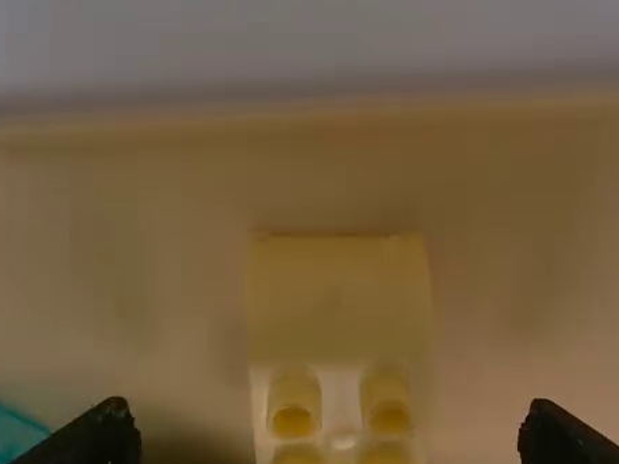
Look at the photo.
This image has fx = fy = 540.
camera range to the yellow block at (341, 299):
9.4 cm.
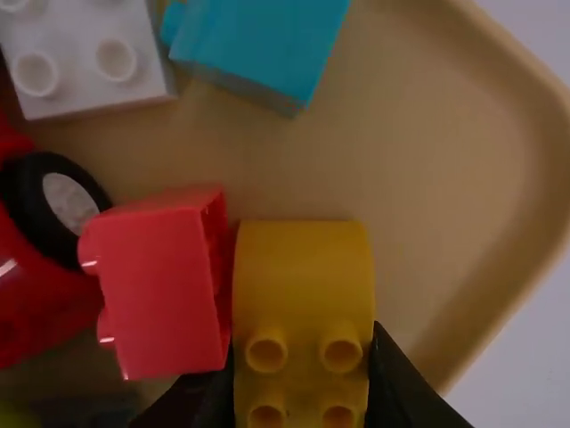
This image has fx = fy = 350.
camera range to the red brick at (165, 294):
6.1 cm.
